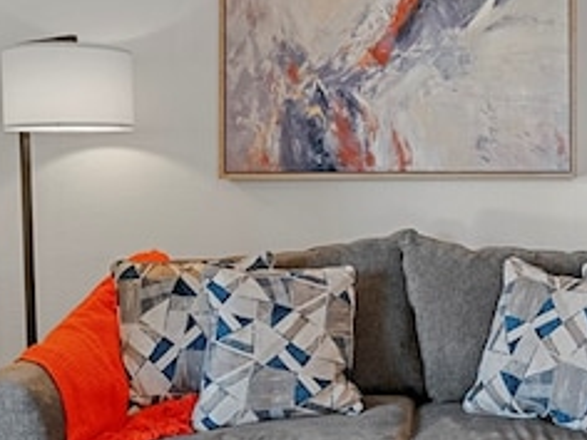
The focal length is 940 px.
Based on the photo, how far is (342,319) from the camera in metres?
2.62

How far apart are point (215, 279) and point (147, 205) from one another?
816mm

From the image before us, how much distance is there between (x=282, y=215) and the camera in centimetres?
327

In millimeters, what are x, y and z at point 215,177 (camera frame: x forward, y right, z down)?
(3299, -262, -148)

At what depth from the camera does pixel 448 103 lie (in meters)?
3.12

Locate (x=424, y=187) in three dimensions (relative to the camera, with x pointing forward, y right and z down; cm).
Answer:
(318, 45, -11)

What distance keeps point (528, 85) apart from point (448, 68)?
0.27 meters

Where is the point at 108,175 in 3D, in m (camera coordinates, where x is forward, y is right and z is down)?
(3.36, -0.63, -0.16)

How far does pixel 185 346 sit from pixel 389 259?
63 centimetres

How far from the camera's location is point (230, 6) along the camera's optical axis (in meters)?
3.23

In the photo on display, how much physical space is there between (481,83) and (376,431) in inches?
51.6

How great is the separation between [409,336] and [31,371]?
1041mm

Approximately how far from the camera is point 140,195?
11.0 ft

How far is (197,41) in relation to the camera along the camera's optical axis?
328 cm

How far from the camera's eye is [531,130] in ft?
10.1

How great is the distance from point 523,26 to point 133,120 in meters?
1.33

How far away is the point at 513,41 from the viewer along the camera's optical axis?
3.07 metres

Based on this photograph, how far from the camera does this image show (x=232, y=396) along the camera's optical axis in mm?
2467
